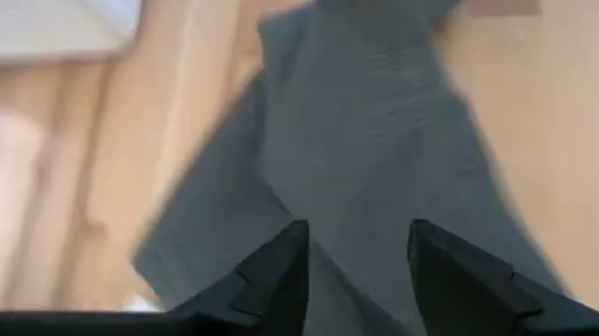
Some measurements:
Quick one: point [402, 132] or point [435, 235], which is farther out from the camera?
point [402, 132]

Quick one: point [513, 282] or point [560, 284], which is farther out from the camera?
point [560, 284]

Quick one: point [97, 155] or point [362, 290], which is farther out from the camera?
point [97, 155]

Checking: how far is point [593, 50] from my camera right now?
approx. 24.4 centimetres

